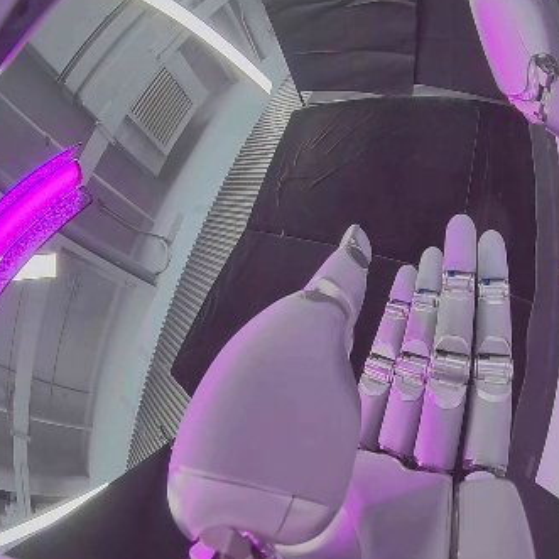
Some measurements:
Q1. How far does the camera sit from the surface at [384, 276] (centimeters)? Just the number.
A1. 75

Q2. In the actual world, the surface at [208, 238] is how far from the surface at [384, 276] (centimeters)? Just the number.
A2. 118

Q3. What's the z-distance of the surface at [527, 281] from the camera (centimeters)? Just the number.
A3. 43

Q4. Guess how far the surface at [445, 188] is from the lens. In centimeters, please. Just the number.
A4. 67

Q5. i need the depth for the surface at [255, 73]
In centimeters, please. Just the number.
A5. 173

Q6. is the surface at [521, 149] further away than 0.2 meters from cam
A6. Yes.

